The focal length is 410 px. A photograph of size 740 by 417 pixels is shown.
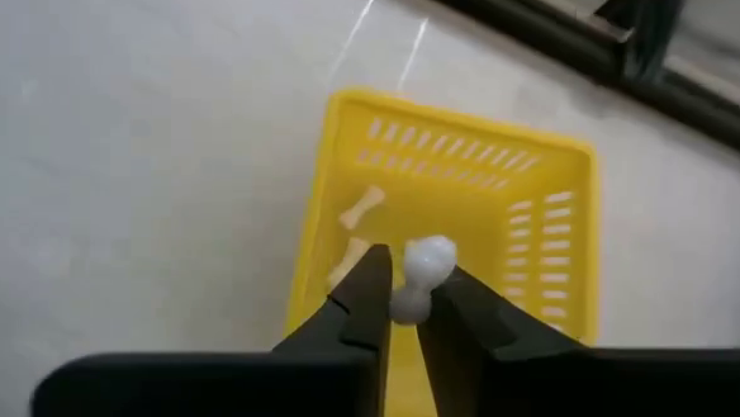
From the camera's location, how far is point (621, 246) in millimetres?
229

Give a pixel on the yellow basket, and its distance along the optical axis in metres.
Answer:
(456, 227), 0.207 metres

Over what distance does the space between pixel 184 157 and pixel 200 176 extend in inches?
0.48

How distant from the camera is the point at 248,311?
19.0 centimetres

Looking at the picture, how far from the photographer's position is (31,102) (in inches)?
7.39

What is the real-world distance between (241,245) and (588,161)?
157 mm

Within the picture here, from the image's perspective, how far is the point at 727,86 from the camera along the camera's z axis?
0.244 metres

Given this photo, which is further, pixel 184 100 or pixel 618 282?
pixel 618 282

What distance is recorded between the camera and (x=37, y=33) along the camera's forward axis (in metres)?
0.193

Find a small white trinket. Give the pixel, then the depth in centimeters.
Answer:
(421, 268), 9.3 centimeters

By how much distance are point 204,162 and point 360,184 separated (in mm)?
76

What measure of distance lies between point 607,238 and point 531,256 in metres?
0.068

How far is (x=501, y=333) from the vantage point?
0.210ft

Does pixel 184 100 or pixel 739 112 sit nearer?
pixel 184 100

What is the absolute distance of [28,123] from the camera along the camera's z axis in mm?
186

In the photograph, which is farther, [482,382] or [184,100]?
[184,100]

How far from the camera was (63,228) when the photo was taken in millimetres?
182

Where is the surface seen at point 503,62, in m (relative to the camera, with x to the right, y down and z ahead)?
(0.078, -0.085, 0.237)

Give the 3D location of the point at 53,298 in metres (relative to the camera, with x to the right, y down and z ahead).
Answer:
(-0.136, 0.039, 0.176)
